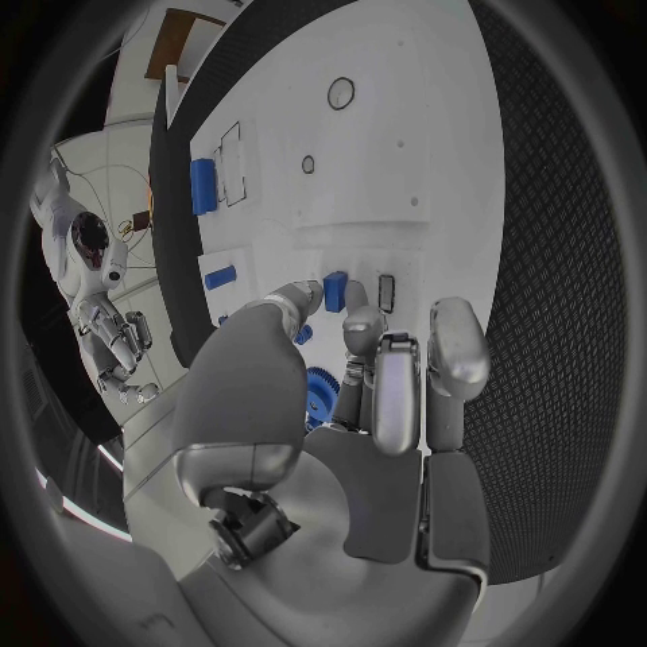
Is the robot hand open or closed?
The hand is partly closed, with its thumb and a finger on either side of a blue block.
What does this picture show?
A grey robot hand reaches over a white work surface with blue blocks, a blue gear and black outlines on it, while a white humanoid robot is visible off to the left.
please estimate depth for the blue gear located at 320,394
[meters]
0.187 meters.
